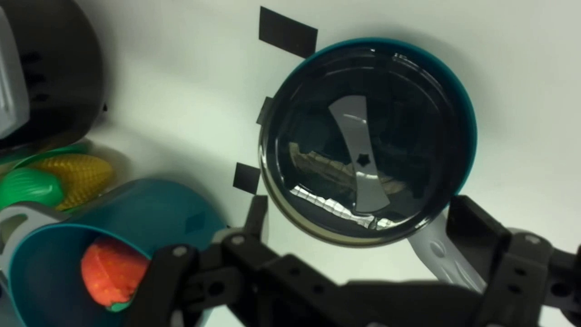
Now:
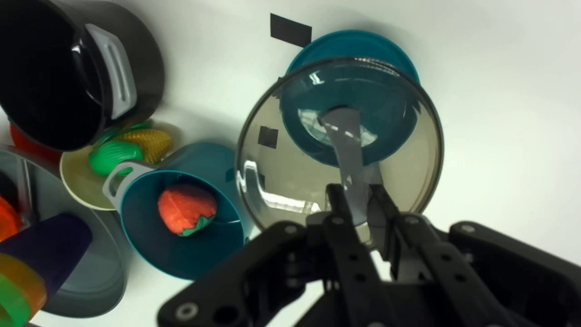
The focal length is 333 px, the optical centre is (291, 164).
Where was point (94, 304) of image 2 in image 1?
out of view
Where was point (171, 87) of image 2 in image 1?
[118, 100]
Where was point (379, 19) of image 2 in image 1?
[417, 26]
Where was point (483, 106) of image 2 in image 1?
[559, 162]
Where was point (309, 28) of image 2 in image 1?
[314, 31]
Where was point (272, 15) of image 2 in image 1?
[263, 9]
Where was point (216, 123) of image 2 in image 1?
[176, 154]
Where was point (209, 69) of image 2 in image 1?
[171, 79]
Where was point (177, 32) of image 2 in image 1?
[129, 25]
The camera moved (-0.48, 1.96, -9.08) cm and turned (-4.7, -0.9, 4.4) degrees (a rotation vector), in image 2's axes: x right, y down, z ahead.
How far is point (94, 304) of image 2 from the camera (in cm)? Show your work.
Same point in image 1: out of view, so can't triangulate
Depth: about 43.8 cm
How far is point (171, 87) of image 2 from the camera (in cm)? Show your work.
Same point in image 1: (118, 100)
Lens distortion: small
Corrected for the turn = (118, 100) rotated by (4.7, 0.9, -4.4) degrees = (116, 85)
Disparity in x = 116 - 171 = -55 px
Pixels from centre = 116 - 291 = -175 px
Depth = (focal length * move right - pixels from centre * move ahead) / disparity = (333 * (-0.48) - (-175) * (-9.08)) / (-55) = (-159.84 - 1589) / (-55) = -1748.84 / (-55) = 31.8 cm
